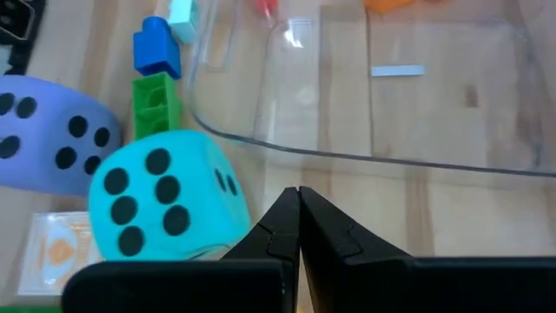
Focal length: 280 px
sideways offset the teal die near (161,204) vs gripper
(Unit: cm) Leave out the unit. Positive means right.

-7.8

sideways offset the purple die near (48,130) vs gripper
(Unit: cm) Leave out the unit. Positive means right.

-17.2

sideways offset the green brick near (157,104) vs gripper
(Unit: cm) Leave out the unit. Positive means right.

-11.3

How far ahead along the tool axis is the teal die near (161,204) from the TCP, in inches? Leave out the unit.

1.9

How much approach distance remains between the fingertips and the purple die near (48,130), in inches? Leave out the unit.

3.7

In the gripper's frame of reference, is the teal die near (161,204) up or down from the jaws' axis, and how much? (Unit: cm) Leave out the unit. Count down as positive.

2.9

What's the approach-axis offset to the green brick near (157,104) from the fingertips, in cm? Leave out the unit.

14.7

